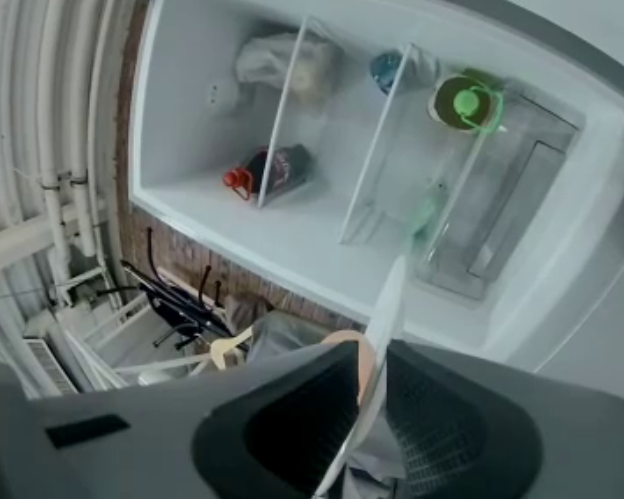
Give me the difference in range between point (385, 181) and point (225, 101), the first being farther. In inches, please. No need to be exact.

approx. 5 in

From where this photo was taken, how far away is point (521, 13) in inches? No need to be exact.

approx. 5 in

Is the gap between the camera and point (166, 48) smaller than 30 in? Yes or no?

yes

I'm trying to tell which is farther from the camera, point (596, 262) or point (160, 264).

point (160, 264)

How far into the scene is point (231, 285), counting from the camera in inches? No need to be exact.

approx. 57 in

